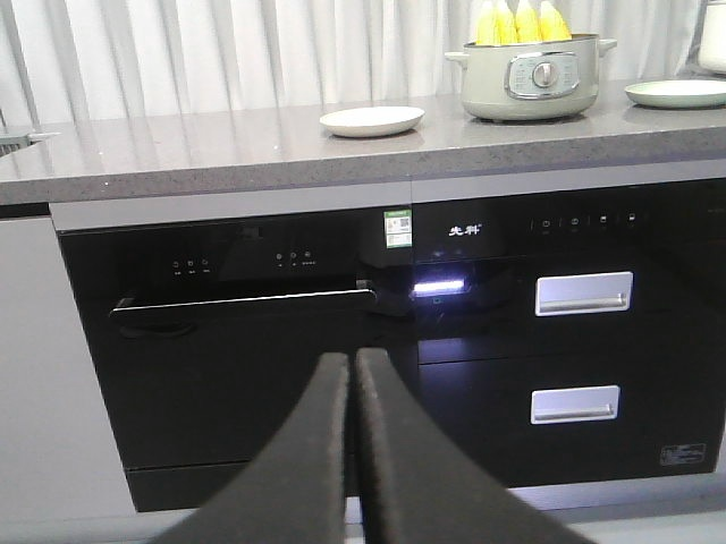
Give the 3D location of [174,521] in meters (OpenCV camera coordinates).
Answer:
(-0.358, 0.560, 1.162)

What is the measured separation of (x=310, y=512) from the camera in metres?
0.063

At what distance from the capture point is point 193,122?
1.333m

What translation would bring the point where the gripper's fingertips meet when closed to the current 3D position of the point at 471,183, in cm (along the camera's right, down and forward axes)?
(20.0, -13.9, 78.9)

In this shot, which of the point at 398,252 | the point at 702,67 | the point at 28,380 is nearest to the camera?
the point at 398,252

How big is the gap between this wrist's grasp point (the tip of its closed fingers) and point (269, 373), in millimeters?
944

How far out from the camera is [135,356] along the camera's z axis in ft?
3.309

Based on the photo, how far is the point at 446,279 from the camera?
0.975 meters

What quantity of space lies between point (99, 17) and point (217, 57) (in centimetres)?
29.9

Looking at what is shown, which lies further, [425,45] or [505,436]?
[425,45]

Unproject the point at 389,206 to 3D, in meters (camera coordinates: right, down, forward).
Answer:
(0.068, -0.071, 0.922)

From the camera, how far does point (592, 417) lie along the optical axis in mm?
1094

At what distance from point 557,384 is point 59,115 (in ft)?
4.520

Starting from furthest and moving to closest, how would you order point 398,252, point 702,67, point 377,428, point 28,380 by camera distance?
1. point 702,67
2. point 28,380
3. point 398,252
4. point 377,428

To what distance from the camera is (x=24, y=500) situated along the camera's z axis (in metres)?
1.134

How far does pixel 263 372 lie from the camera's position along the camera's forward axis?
40.62 inches

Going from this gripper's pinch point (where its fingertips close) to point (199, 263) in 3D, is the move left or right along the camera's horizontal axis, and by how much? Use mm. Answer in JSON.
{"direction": "left", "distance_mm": 254}

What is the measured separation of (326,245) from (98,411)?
0.539m

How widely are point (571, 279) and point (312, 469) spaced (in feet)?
3.240

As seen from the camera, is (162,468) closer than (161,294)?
No

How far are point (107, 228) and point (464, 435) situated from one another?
76.4cm

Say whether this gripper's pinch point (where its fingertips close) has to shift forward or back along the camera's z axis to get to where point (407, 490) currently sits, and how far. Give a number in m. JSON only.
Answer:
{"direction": "back", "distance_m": 0.052}

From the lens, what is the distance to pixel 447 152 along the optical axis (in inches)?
34.18

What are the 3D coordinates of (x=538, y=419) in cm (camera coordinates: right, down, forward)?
(37.0, 33.2, 109.7)

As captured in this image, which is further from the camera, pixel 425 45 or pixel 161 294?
pixel 425 45

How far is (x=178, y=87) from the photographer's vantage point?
1479 mm

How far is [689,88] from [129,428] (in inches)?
49.61
